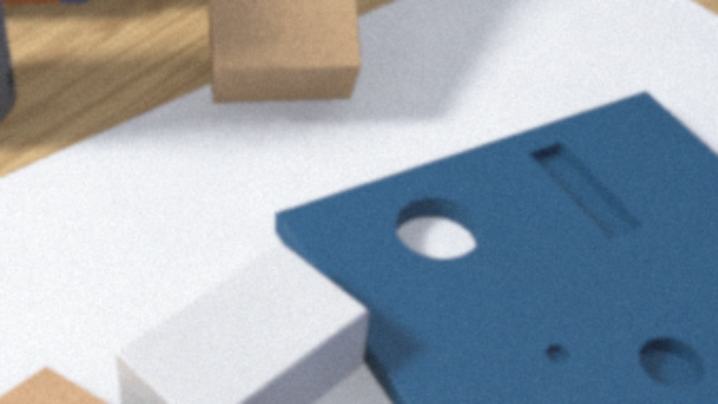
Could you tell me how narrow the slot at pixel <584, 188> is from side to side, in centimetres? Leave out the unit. 1.4
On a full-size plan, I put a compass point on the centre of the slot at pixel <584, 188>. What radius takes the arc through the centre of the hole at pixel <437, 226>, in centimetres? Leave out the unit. 5.7
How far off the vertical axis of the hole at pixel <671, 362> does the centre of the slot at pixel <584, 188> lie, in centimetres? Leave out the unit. 7.8
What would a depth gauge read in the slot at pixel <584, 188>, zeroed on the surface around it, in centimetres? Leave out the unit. 0.6
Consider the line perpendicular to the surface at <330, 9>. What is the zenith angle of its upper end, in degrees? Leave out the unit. 30
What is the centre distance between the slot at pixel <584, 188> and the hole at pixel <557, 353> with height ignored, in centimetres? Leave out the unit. 7.8
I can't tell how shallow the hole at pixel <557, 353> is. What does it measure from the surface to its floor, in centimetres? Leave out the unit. 0.3
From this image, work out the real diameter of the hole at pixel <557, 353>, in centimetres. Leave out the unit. 0.7
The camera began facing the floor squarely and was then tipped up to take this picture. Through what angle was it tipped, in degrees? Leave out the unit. 46
